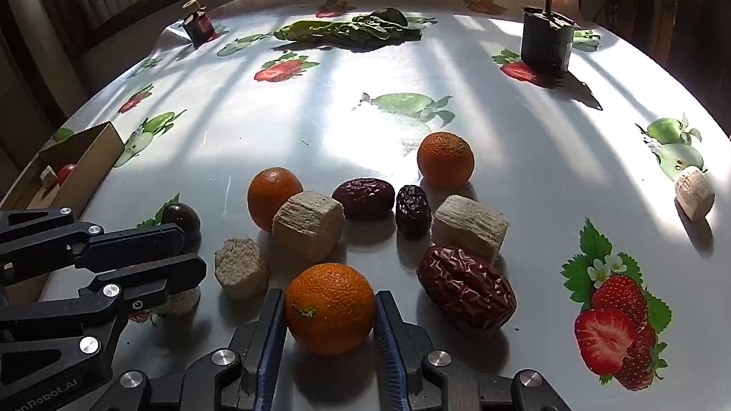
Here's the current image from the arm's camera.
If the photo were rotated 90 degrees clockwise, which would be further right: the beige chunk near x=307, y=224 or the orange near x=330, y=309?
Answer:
the beige chunk
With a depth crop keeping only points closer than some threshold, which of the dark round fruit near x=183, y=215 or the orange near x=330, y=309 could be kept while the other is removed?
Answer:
the orange
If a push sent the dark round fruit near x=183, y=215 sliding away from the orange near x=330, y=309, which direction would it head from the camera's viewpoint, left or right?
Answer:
left
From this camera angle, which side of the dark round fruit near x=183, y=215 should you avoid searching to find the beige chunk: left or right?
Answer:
left
